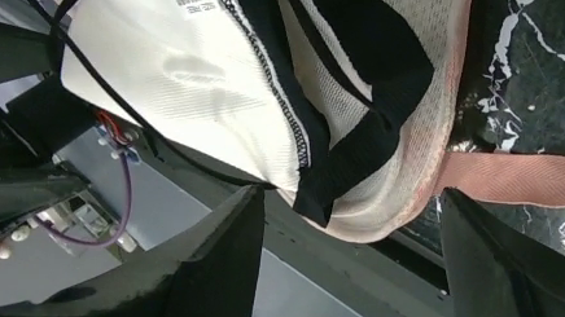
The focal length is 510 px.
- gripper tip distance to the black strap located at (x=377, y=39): 47 millimetres
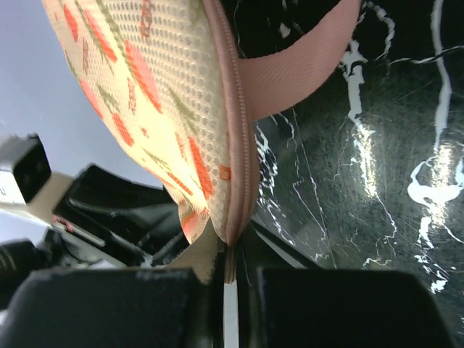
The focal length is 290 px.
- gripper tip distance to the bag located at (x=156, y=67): 79 millimetres
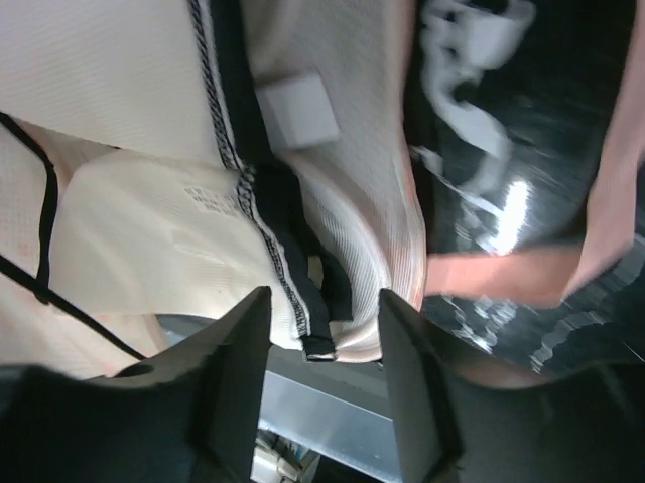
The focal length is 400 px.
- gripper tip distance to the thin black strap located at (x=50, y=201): 160 millimetres
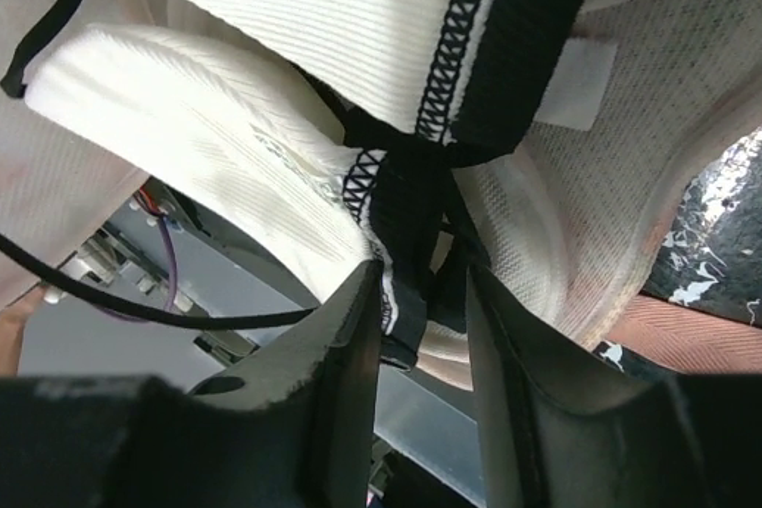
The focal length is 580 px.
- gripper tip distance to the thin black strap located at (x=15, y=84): 144 millimetres
